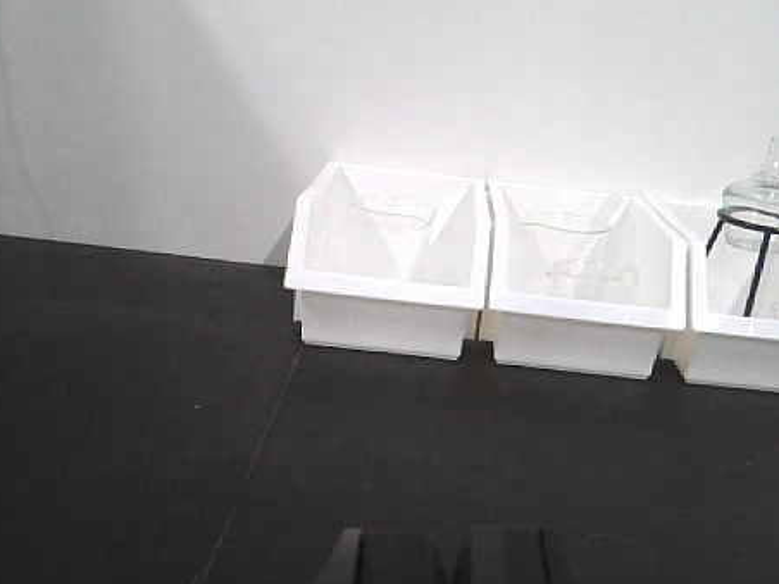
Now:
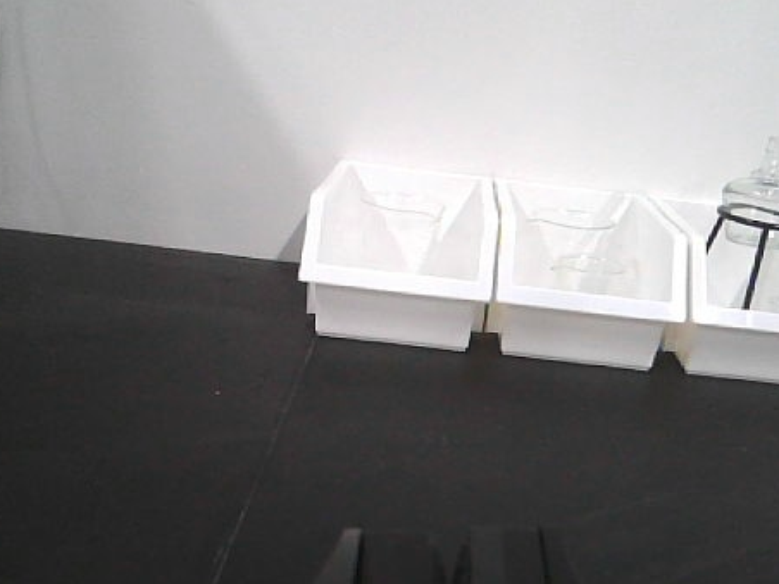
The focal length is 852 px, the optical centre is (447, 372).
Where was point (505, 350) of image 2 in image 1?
[499, 359]
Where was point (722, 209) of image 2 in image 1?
[723, 212]
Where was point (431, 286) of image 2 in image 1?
[422, 293]
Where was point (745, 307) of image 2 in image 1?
[746, 314]
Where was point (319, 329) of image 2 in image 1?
[305, 338]
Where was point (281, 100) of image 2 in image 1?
[267, 100]
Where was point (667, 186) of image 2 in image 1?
[665, 189]
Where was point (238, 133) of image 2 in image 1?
[223, 134]
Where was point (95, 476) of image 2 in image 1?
[65, 497]
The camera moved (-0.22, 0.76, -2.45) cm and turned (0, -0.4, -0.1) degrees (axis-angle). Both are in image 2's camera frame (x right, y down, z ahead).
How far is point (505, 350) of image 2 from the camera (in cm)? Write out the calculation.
In image 1: (499, 359)
Lens distortion: small
Without the rotation = (499, 359) rotated by (0, 0.4, 0.1) degrees = (505, 359)
Parallax in y = 359 - 350 = 9 px, too small to triangulate
Depth by eye ≈ 72.2 cm
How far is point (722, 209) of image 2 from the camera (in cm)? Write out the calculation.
In image 1: (723, 212)
Lens distortion: small
Without the rotation = (723, 212) rotated by (0, 0.4, 0.1) degrees = (730, 212)
Parallax in x = 730 - 722 = 8 px, too small to triangulate
Depth by eye ≈ 74.2 cm
